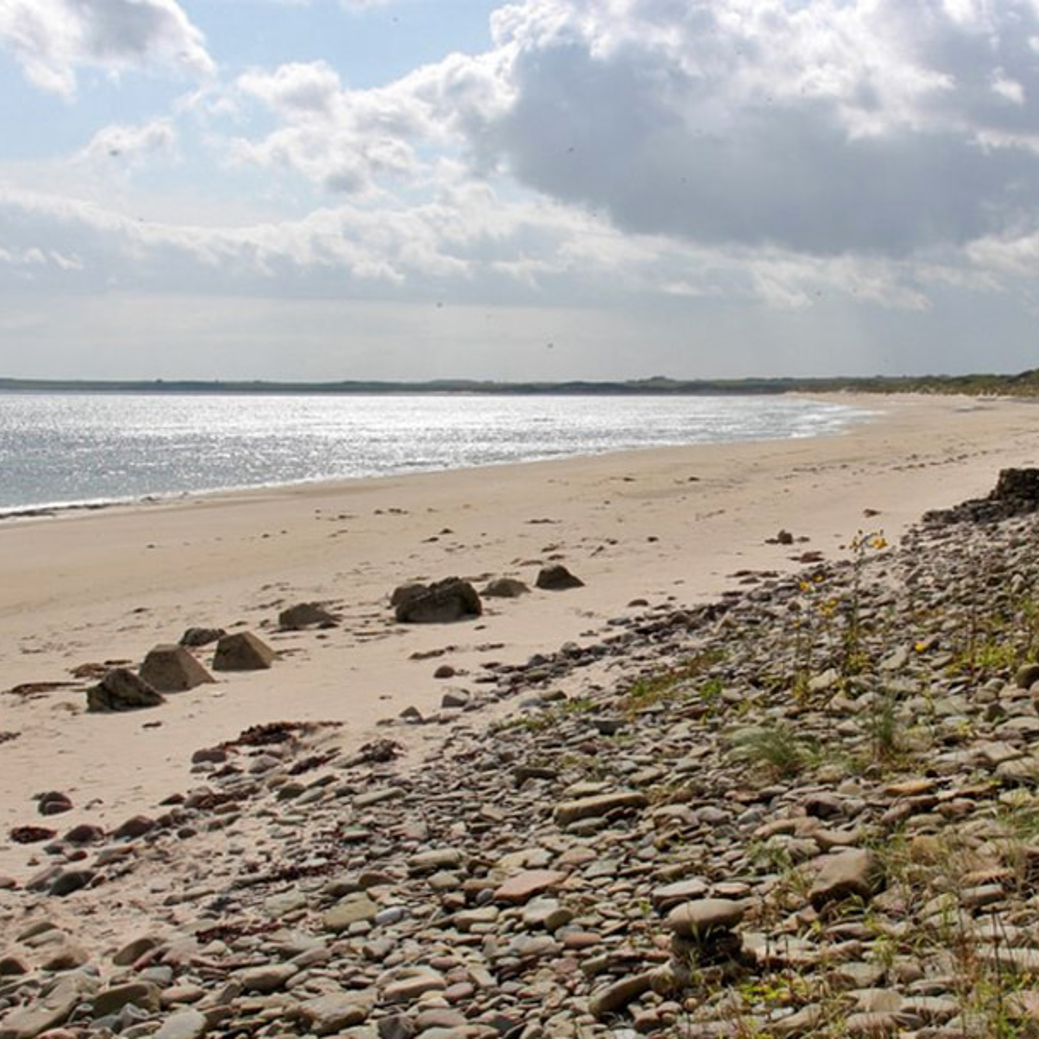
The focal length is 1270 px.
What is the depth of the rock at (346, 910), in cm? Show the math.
Opposite edges: (321, 924), (375, 901)
Physical size ≈ 22.3 cm
Size in pixels = √((375 − 321)² + (924 − 901)²) = 59 px
Depth = focal length × physical size ÷ size in pixels = 1270 × 22.3 ÷ 59 = 480.0 cm
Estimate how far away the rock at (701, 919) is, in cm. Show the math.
Opposite edges: (666, 928), (747, 905)
Physical size ≈ 27.1 cm
Size in pixels = √((747 − 666)² + (928 − 905)²) = 84 px
Depth = focal length × physical size ÷ size in pixels = 1270 × 27.1 ÷ 84 = 409.7 cm
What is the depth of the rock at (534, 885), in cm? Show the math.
Opposite edges: (496, 901), (554, 870)
Physical size ≈ 24.9 cm
Size in pixels = √((554 − 496)² + (901 − 870)²) = 66 px
Depth = focal length × physical size ÷ size in pixels = 1270 × 24.9 ÷ 66 = 479.1 cm
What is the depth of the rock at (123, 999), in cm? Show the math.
Opposite edges: (89, 1001), (159, 992)
Physical size ≈ 24.3 cm
Size in pixels = √((159 − 89)² + (1001 − 992)²) = 71 px
Depth = focal length × physical size ÷ size in pixels = 1270 × 24.3 ÷ 71 = 434.7 cm
